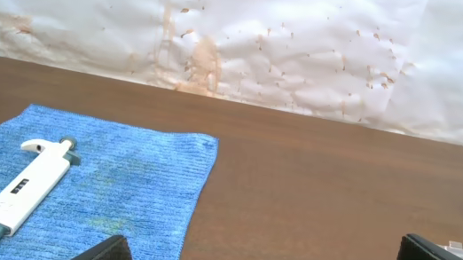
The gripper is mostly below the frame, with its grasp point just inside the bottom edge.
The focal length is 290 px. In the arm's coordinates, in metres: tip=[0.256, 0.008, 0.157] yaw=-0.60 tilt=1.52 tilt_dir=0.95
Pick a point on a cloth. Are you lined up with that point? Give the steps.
Cloth: pixel (128, 194)
Where the gripper would land if it went straight down: below the picture
Gap right in the picture: about -0.131 m
Gap up in the picture: about 0.183 m
Picture right, in the arm's axes = (cos(yaw), sin(yaw)) = (cos(-0.60), sin(-0.60)) = (0.825, -0.565)
Picture up, in the arm's axes = (-sin(yaw), cos(yaw)) = (0.565, 0.825)
Move = gap right * picture right + gap up * picture up = -0.131 * (0.825, -0.565) + 0.183 * (0.565, 0.825) = (-0.005, 0.225) m
Goal = tip + move = (0.256, 0.008) + (-0.005, 0.225) = (0.251, 0.233) m
Distance to move = sqrt((-0.005)^2 + 0.225^2) = 0.225 m
Lined up (within 0.02 m)? 0.225 >= 0.02, so no
